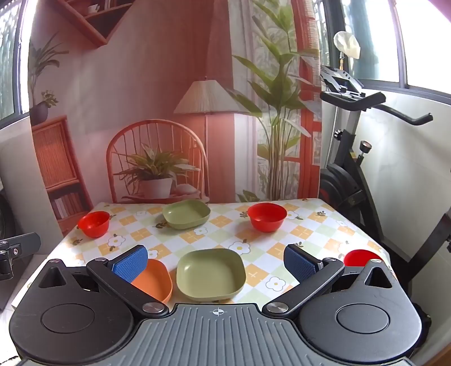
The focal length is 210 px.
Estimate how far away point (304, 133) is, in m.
0.806
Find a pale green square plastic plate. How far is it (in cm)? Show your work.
Location: (211, 272)
Edge pixels: (175, 277), (245, 272)
Size in the image = √((245 - 175)² + (277 - 272)²) = 70 px
Physical size ≈ 15.0 cm
Depth = focal length × physical size / size in the image = 210 × 15.0 / 70 = 45.0 cm
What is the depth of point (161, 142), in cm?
76.7
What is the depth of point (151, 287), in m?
0.428
